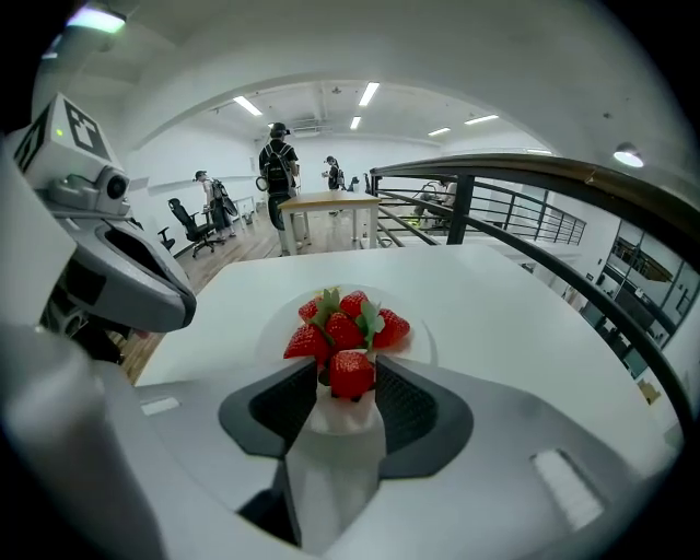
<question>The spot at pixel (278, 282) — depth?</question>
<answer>24.7 centimetres</answer>
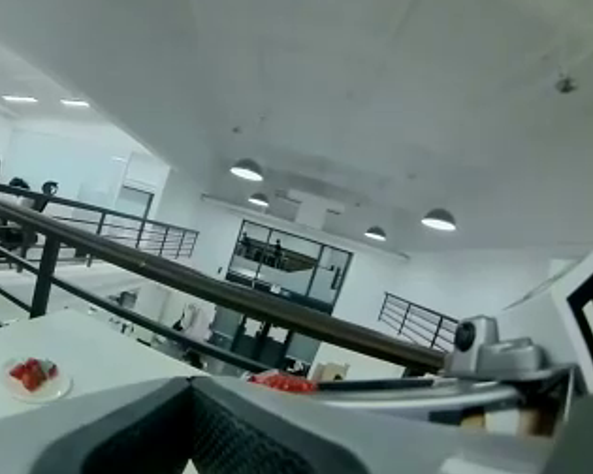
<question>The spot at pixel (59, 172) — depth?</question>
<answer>472.8 centimetres</answer>
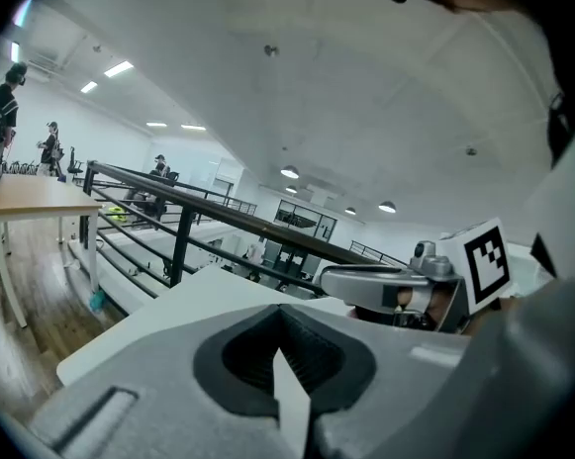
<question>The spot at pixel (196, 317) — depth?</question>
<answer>31.5 centimetres</answer>
